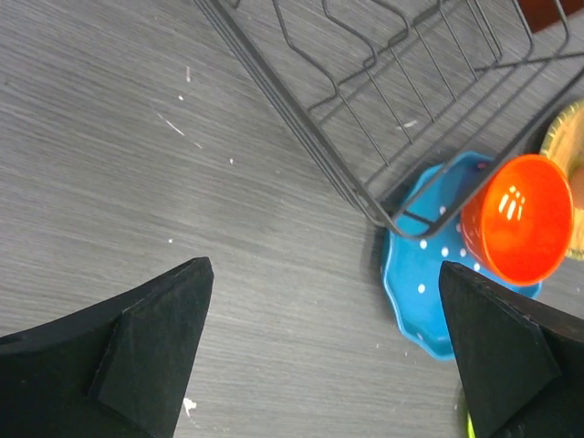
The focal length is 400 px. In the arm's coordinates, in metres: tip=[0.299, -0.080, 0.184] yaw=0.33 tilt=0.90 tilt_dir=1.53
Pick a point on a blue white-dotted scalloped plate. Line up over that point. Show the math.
Blue white-dotted scalloped plate: pixel (412, 257)
Where the gripper would land: (235, 233)
Gap right in the picture ≈ 0.158 m
Gap up in the picture ≈ -0.028 m
Picture right, in the arm's axes = (cos(yaw), sin(yaw)) = (cos(0.33), sin(0.33)) = (0.946, 0.324)
Picture up, in the arm's axes = (-sin(yaw), cos(yaw)) = (-0.324, 0.946)
Move = gap right × picture right + gap up × picture up = 0.158 × (0.946, 0.324) + (-0.028) × (-0.324, 0.946) = (0.159, 0.025) m
Target = tip + move = (0.299, -0.080) + (0.159, 0.025) = (0.458, -0.055) m
Distance to move = √(0.159² + 0.025²) = 0.161 m
Lined up already (within 0.02 m)? 0.161 ≥ 0.02, so no
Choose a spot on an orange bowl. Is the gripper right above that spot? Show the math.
Orange bowl: pixel (517, 213)
Where the gripper would land: (235, 233)
Gap right in the picture ≈ 0.247 m
Gap up in the picture ≈ 0.013 m
Picture right, in the arm's axes = (cos(yaw), sin(yaw)) = (cos(0.33), sin(0.33)) = (0.946, 0.324)
Picture up, in the arm's axes = (-sin(yaw), cos(yaw)) = (-0.324, 0.946)
Move = gap right × picture right + gap up × picture up = 0.247 × (0.946, 0.324) + 0.013 × (-0.324, 0.946) = (0.229, 0.092) m
Target = tip + move = (0.299, -0.080) + (0.229, 0.092) = (0.528, 0.012) m
Distance to move = √(0.229² + 0.092²) = 0.247 m
Lined up (within 0.02 m)? 0.247 ≥ 0.02, so no
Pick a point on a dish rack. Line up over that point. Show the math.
Dish rack: pixel (402, 82)
Where the gripper would land: (235, 233)
Gap right in the picture ≈ 0.148 m
Gap up in the picture ≈ 0.130 m
Picture right, in the arm's axes = (cos(yaw), sin(yaw)) = (cos(0.33), sin(0.33)) = (0.946, 0.324)
Picture up, in the arm's axes = (-sin(yaw), cos(yaw)) = (-0.324, 0.946)
Move = gap right × picture right + gap up × picture up = 0.148 × (0.946, 0.324) + 0.130 × (-0.324, 0.946) = (0.098, 0.171) m
Target = tip + move = (0.299, -0.080) + (0.098, 0.171) = (0.397, 0.091) m
Distance to move = √(0.098² + 0.171²) = 0.197 m
Lined up already (within 0.02 m)? 0.197 ≥ 0.02, so no
